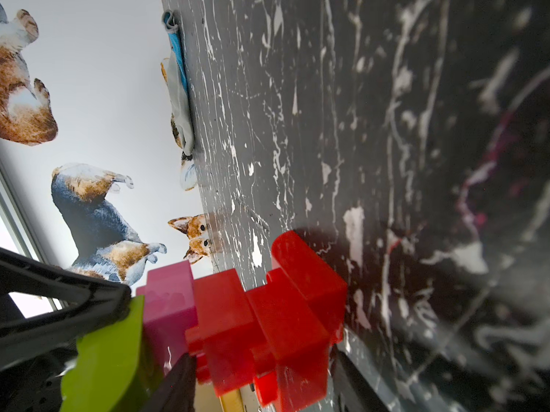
1. With left and right reversed by mistake, which of the pink brick near (169, 306) or the stepped red bricks would be picked as 'the one on the right'?
the pink brick
2. Sorting the image centre and the pink brick near (169, 306) by x ascending, which comes first, the object or the centre?
the object
